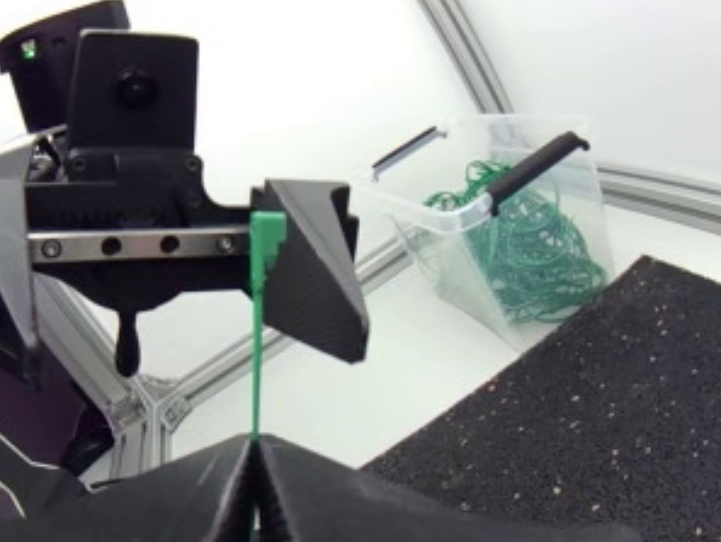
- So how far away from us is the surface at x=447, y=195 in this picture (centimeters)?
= 67.6
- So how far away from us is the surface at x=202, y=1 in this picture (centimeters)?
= 69.8
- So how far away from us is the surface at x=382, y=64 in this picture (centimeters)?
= 79.9
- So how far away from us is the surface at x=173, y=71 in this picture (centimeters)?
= 18.1
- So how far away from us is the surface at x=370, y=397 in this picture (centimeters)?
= 60.0
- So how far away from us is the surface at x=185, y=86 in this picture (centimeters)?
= 18.5
